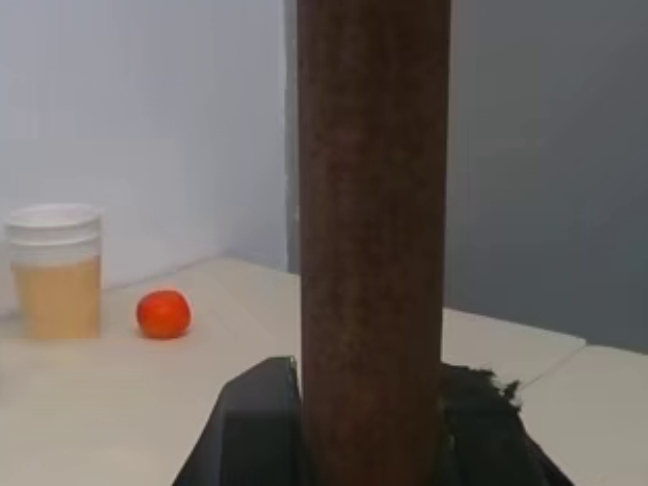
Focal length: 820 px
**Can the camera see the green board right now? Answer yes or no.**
No.

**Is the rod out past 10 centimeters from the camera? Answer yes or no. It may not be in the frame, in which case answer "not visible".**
No.

